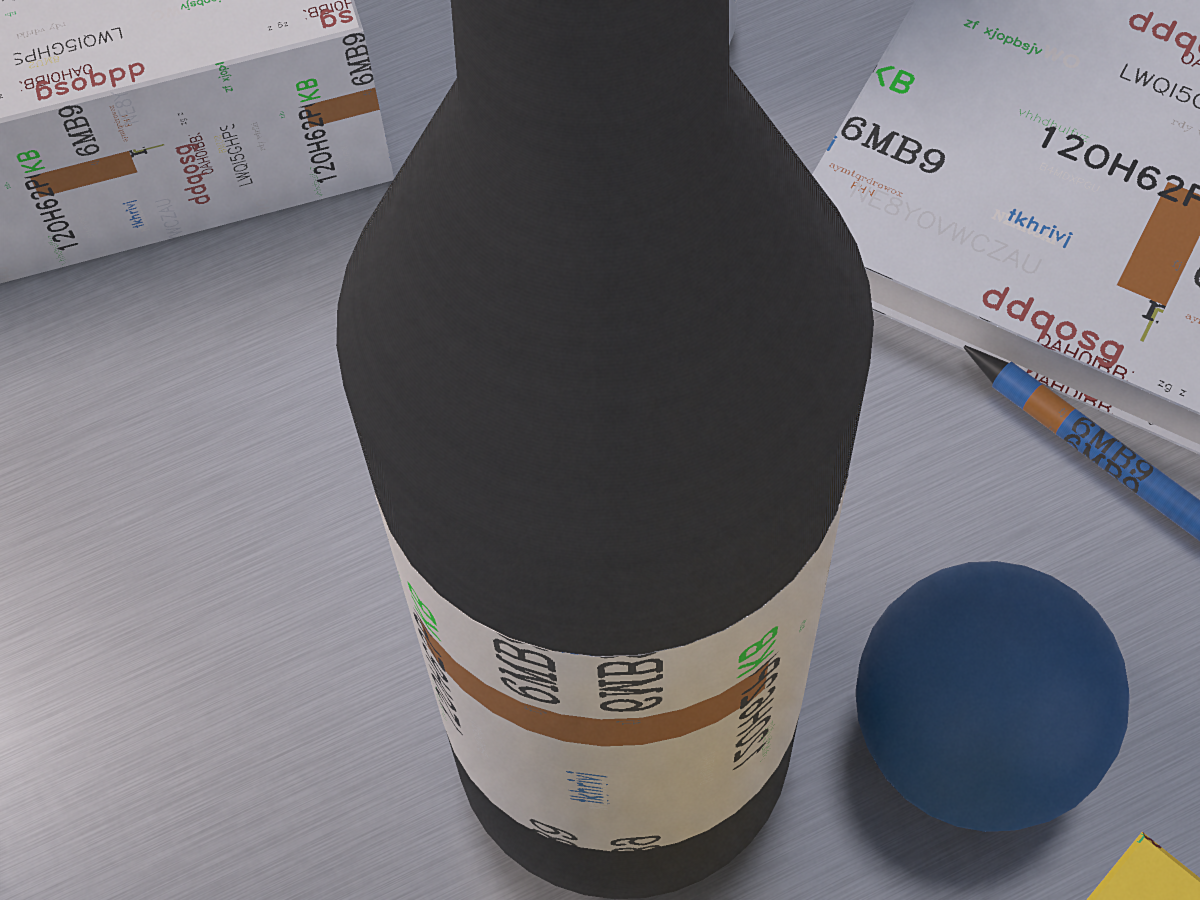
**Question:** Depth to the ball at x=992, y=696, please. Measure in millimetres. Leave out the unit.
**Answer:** 389

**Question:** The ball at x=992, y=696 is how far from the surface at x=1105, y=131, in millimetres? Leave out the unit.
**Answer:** 172

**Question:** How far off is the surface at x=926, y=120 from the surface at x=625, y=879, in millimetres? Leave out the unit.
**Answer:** 207

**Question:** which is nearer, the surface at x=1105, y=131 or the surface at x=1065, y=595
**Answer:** surface at x=1065, y=595

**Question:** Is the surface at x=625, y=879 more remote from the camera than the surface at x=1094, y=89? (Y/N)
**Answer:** N.

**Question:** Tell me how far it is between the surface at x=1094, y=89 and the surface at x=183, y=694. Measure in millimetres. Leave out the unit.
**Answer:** 270

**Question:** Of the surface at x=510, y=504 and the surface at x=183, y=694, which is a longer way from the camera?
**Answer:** surface at x=183, y=694

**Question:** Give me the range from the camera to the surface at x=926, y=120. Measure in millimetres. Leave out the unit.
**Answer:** 496

